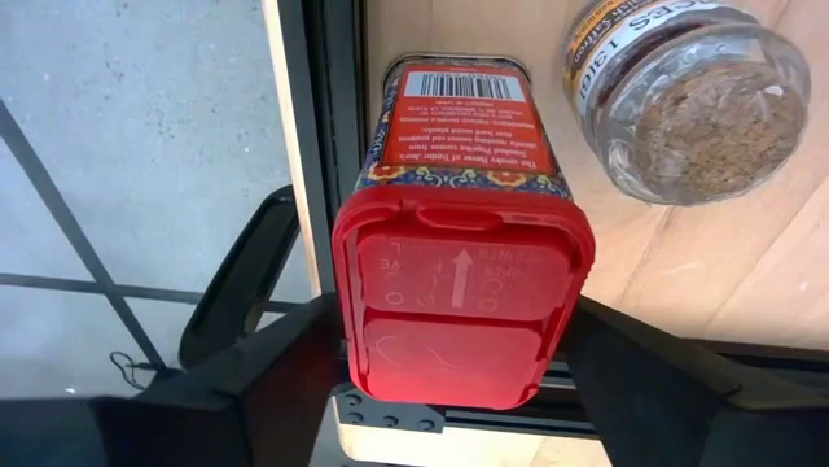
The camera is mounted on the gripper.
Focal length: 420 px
How far are you from the red-lidded blocky spice tin at (463, 247)? Measure from the fingertips. [cm]
The gap between the jaw tips and the red-lidded blocky spice tin at (463, 247) is about 4 cm.
